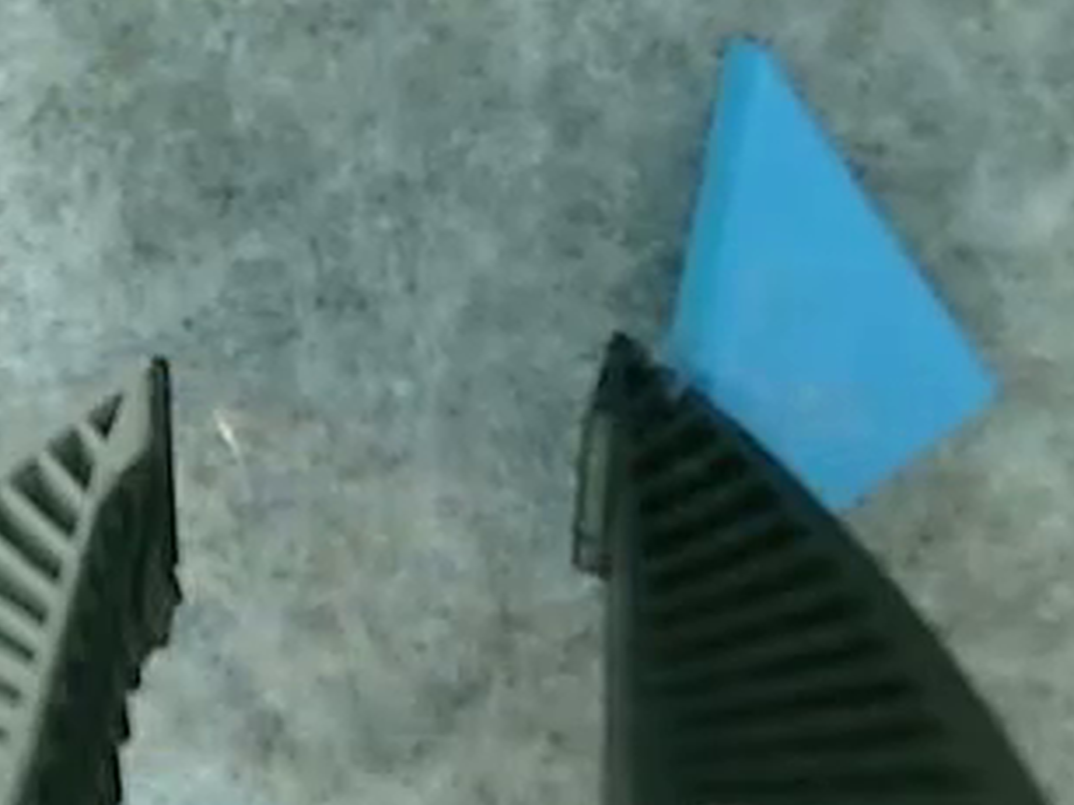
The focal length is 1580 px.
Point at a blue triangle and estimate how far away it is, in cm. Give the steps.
Pixel: (816, 334)
Endpoints: (668, 360), (878, 215)
Apparent size = √((878 - 668)² + (360 - 215)²) = 255 px
Physical size ≈ 1.9 cm
Distance = focal length × physical size / apparent size = 1580 × 1.9 / 255 = 11.8 cm
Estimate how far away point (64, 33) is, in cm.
12.0
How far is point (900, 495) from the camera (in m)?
0.135
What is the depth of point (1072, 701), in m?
0.141
